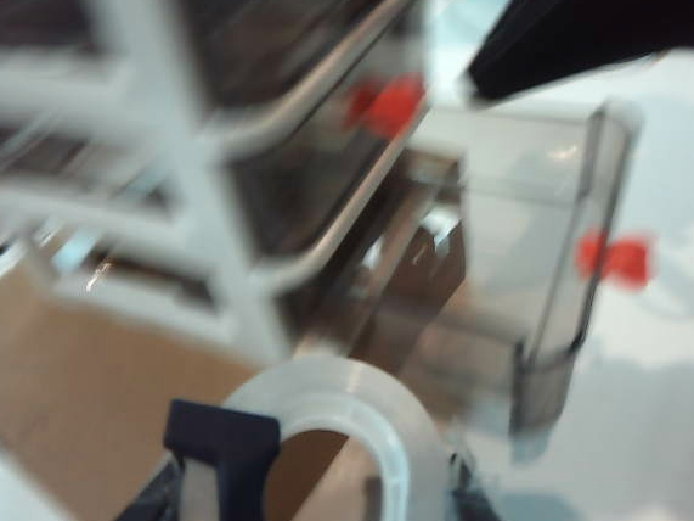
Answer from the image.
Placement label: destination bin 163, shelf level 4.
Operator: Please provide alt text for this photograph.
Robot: A blurred, tilted close-up shows a white-framed unit with transparent drawers and red handles.
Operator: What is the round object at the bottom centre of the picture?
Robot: It appears to be a roll of clear tape.
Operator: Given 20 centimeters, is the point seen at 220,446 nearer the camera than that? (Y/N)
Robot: Y
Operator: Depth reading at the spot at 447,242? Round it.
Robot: 32 centimeters
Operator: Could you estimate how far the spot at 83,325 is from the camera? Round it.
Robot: 25 centimeters
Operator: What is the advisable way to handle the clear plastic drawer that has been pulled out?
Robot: Support it gently with steady pressure.
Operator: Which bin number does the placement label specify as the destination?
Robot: The label specifies bin 163 as the destination.
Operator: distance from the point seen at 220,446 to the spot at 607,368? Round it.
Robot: 26 centimeters
